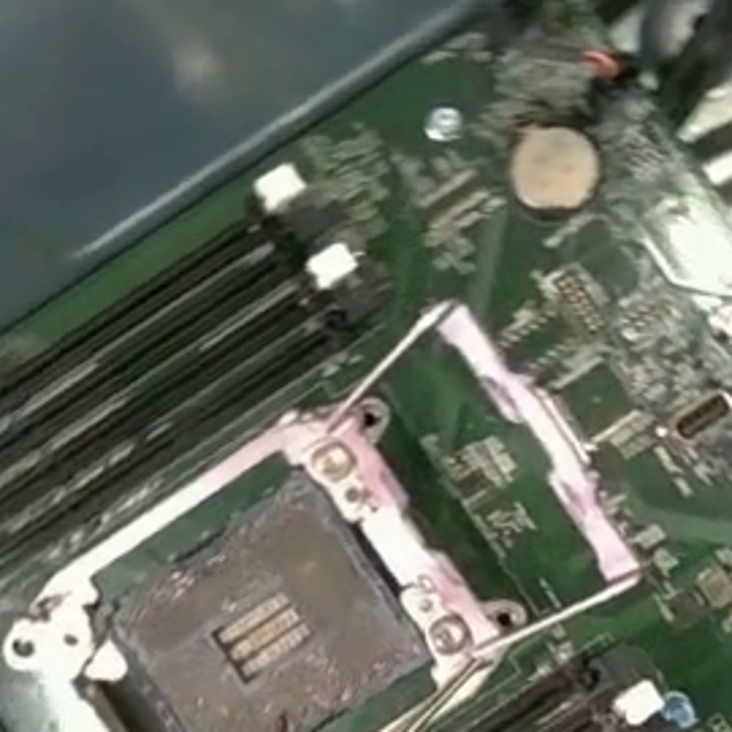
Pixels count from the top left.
Does the coin cell battery at pixel (559, 166) stretch wider than 5 cm?
No.
For this image, determine the depth of the coin cell battery at pixel (559, 166). Answer in centimetres. No need to be exact.
24 cm.
How far is the coin cell battery at pixel (559, 166) to the CPU socket at pixel (258, 635) (centimetres)? No need to be exact.
12 cm.
